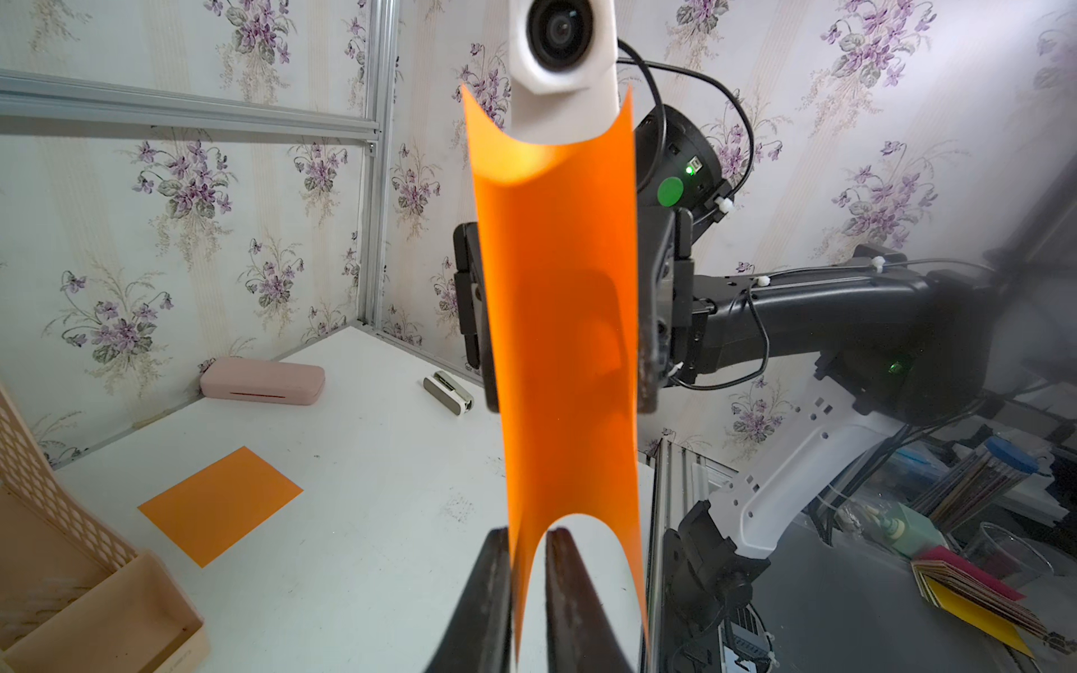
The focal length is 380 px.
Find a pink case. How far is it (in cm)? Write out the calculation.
Pixel: (244, 379)
Opposite edges: (260, 401), (264, 360)
Size in pixels = √((264 - 260)² + (401 - 360)²) = 41 px
Real size ≈ 6.8 cm
Distance = focal length · real size / size in pixels = 380 · 6.8 / 41 = 63.0 cm
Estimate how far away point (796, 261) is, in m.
0.618
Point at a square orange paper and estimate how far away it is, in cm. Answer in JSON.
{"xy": [230, 496], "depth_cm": 47.3}
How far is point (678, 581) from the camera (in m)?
0.487
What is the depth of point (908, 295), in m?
0.274
